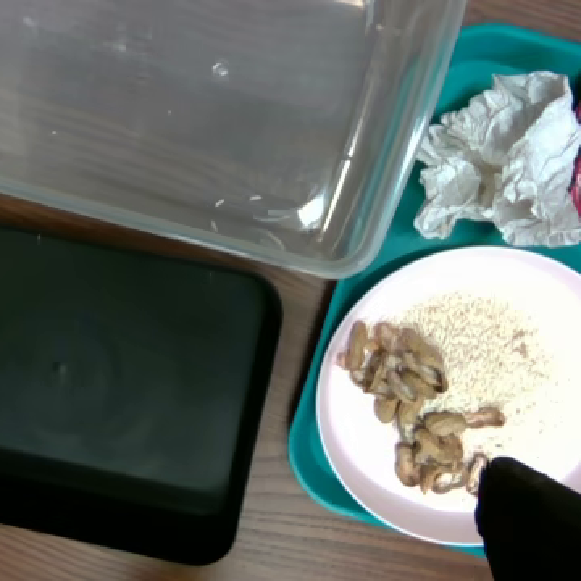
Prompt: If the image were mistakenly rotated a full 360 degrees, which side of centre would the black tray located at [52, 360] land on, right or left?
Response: left

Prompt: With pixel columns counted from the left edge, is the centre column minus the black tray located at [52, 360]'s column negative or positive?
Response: positive

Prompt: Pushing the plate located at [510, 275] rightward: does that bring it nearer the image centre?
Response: no

